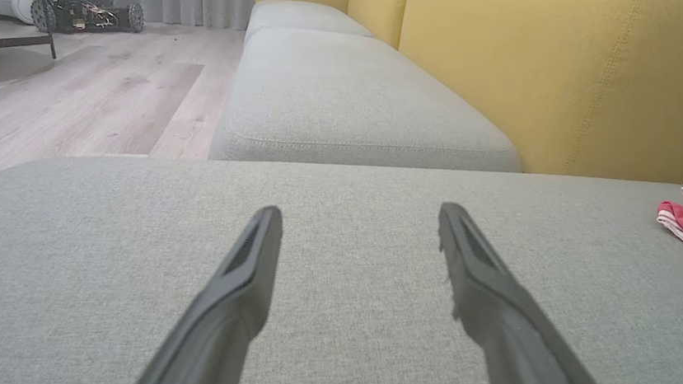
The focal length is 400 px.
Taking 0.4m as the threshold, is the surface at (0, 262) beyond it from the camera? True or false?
False.
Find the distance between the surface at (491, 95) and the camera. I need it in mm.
911mm from the camera.
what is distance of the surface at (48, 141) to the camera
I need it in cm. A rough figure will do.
That's 127cm.
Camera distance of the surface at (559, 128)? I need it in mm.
It's 707mm away.
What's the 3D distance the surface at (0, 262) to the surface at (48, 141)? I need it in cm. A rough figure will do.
The distance is about 120cm.
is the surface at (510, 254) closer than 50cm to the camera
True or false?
True.
